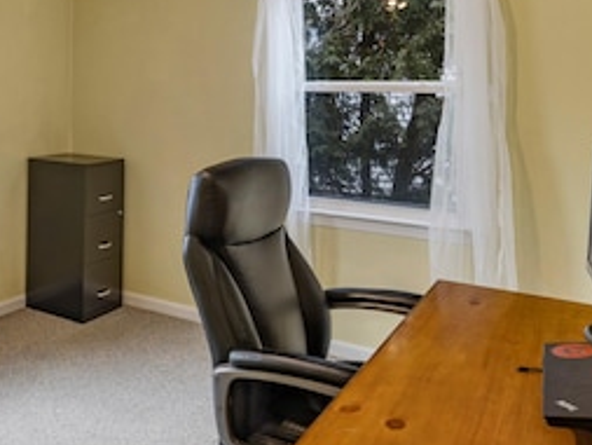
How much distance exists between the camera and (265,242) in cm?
212

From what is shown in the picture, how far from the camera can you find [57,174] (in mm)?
3733

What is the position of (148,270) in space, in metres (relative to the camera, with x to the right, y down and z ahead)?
(-0.94, 0.30, 4.07)

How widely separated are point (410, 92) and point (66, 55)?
7.18ft

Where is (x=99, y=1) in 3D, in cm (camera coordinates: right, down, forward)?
(-125, -141, 390)

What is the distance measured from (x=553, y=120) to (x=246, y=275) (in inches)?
70.7

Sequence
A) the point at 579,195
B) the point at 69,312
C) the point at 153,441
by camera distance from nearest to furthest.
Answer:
the point at 153,441
the point at 579,195
the point at 69,312

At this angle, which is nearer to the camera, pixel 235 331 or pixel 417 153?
pixel 235 331

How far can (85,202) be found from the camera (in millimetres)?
3696

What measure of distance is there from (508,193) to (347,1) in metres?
1.23

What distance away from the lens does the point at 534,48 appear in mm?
3103

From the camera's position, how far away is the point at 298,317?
217 centimetres

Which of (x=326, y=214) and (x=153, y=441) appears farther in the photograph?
(x=326, y=214)

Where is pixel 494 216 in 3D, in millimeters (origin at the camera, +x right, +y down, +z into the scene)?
(823, -50, 3143)

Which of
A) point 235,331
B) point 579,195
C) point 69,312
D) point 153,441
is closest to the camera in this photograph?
point 235,331

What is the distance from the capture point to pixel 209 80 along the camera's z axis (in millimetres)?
3709

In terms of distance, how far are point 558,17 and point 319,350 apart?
6.05ft

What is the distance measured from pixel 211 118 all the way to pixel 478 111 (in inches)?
56.2

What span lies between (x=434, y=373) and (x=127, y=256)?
9.48ft

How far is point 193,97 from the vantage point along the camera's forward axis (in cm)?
377

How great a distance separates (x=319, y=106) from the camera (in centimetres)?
359

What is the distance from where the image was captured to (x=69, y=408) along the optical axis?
9.25 feet
